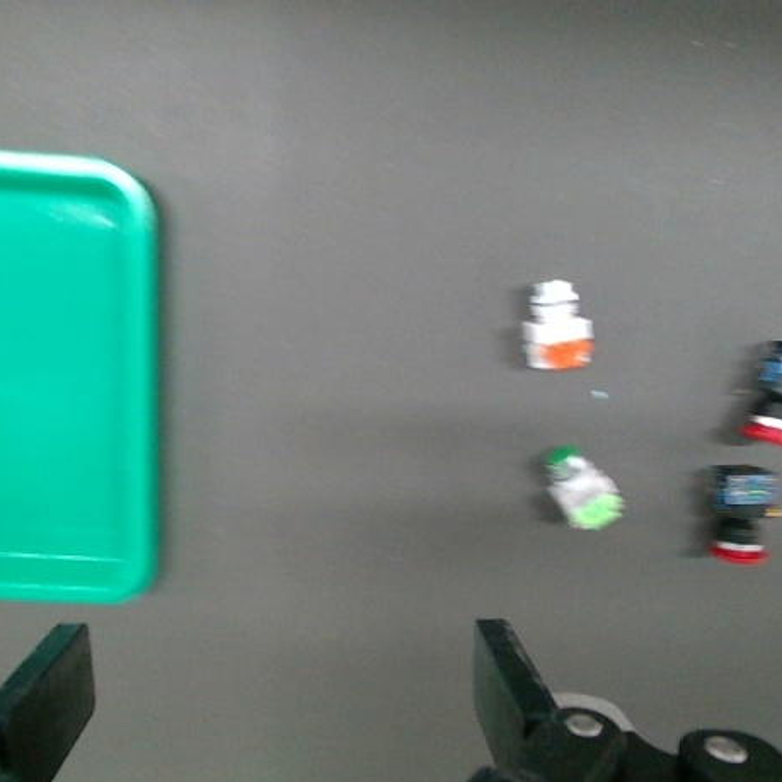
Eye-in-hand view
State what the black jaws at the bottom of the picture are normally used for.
They are used for gripping and picking up objects.
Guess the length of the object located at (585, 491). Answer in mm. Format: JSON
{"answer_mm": 73}
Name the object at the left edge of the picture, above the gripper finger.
A green plastic tray
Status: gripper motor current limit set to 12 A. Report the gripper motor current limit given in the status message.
The gripper motor current limit is 12 A.
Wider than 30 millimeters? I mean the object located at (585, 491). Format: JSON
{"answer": true}
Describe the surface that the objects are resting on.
The objects are resting on a plain, flat grey surface.
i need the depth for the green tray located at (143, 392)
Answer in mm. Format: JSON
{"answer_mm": 480}
